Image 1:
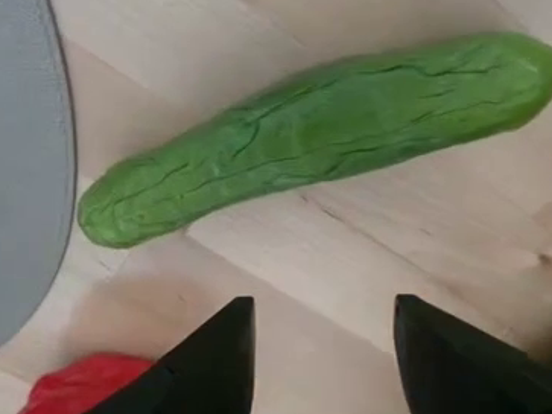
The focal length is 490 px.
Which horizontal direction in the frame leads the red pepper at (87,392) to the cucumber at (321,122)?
Right.
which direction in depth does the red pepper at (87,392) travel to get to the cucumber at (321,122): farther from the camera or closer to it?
Closer.
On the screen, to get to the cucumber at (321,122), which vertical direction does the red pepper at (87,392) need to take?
Up.
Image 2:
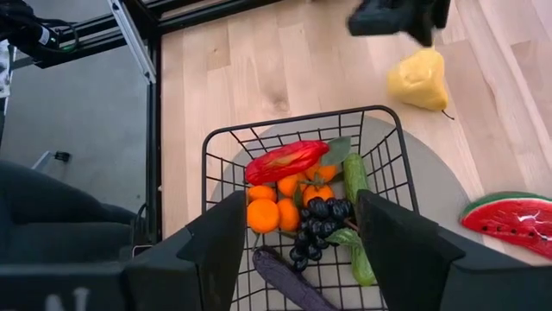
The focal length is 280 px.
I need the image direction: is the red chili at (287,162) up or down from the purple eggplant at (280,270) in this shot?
Up.
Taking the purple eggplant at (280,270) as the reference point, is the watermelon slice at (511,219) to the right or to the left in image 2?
Right.
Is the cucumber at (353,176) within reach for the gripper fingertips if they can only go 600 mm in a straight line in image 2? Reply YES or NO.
YES.
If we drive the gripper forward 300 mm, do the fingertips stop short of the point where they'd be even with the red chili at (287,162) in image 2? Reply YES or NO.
NO.
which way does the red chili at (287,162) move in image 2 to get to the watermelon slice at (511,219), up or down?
Down.
